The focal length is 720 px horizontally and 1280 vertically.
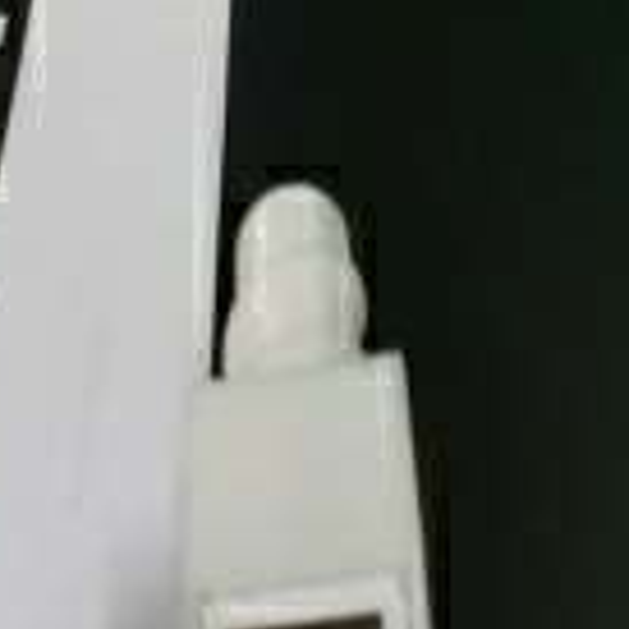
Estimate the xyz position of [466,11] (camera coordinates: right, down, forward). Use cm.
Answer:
(3.6, -4.0, 17.2)

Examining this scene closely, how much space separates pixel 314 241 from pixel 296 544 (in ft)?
0.112

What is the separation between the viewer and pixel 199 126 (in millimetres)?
162

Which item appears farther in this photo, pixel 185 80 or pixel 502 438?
pixel 185 80

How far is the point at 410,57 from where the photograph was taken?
0.168 metres

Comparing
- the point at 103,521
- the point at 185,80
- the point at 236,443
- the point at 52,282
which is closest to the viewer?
the point at 236,443

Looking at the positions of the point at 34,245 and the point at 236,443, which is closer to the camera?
the point at 236,443

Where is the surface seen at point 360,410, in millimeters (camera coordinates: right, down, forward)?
(6, 7, 97)

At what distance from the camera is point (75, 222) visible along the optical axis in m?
0.153

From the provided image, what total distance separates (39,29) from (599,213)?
131 mm

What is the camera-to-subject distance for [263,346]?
0.109 m

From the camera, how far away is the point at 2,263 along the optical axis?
0.150m

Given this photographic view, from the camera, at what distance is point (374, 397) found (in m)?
0.097

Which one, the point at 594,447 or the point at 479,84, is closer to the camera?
the point at 594,447

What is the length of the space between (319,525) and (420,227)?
6.6 cm

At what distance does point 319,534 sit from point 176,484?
0.149ft

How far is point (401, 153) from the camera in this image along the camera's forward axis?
0.513ft

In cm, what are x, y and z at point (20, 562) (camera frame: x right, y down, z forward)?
(-5.1, 2.4, 12.4)

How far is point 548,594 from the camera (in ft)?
0.389

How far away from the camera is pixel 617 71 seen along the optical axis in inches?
6.40

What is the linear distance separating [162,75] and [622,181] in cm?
10.1

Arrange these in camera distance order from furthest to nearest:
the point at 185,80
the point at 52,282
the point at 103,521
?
the point at 185,80, the point at 52,282, the point at 103,521

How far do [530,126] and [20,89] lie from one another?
0.380ft
